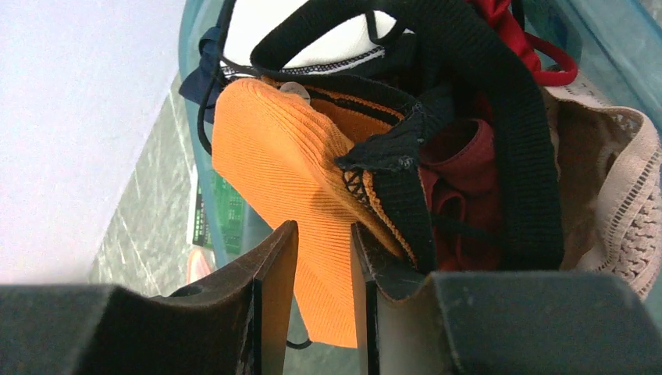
From where the picture was taken, point x=487, y=145 is about fourteen centimetres away.
The estimated depth of point x=200, y=98 from the camera is twenty-six centimetres.
The estimated depth of point x=552, y=305 from the camera is three centimetres.
Point x=487, y=145 lies at a distance from point x=520, y=16 of about six centimetres.
